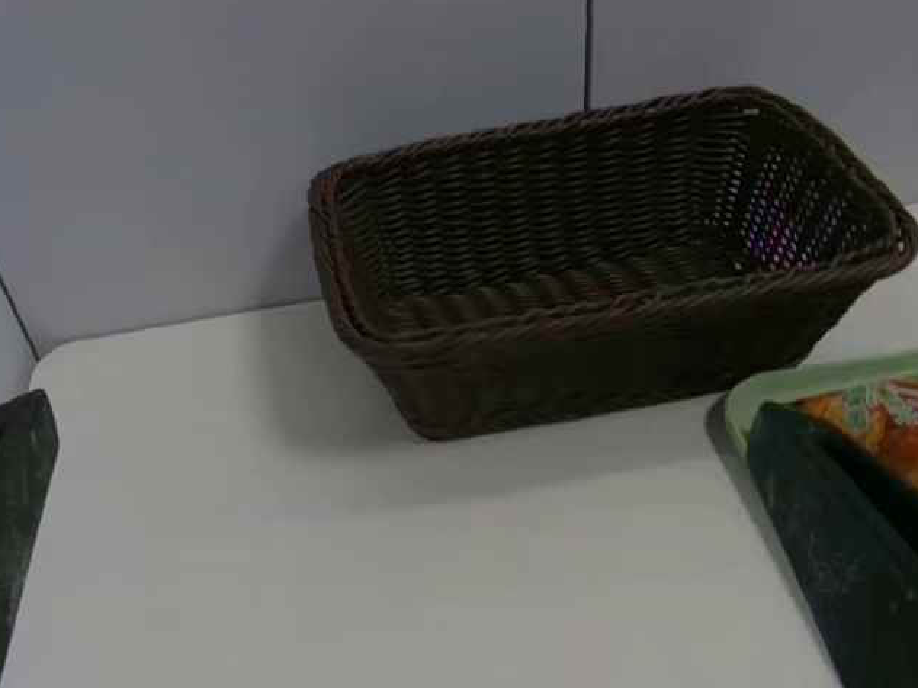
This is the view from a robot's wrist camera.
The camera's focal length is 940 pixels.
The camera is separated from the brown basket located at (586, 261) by 63.2 cm.
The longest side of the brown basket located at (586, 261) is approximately 29.3 cm.
